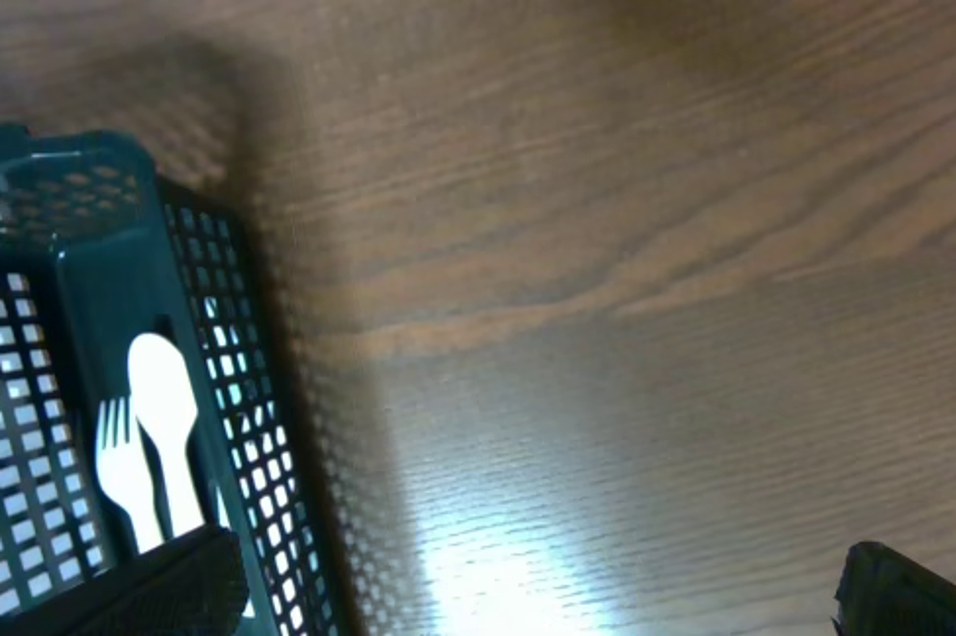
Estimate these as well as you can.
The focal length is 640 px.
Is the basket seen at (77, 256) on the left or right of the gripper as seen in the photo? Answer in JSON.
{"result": "left"}
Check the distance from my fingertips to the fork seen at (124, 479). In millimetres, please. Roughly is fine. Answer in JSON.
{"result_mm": 300}
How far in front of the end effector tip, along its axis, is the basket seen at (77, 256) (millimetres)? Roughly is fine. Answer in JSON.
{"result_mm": 230}
